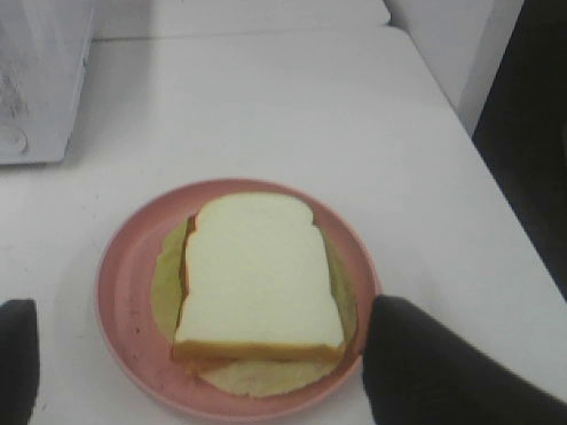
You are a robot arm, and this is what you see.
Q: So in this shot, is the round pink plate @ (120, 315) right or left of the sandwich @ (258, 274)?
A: left
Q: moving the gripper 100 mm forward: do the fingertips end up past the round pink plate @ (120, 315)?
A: nope
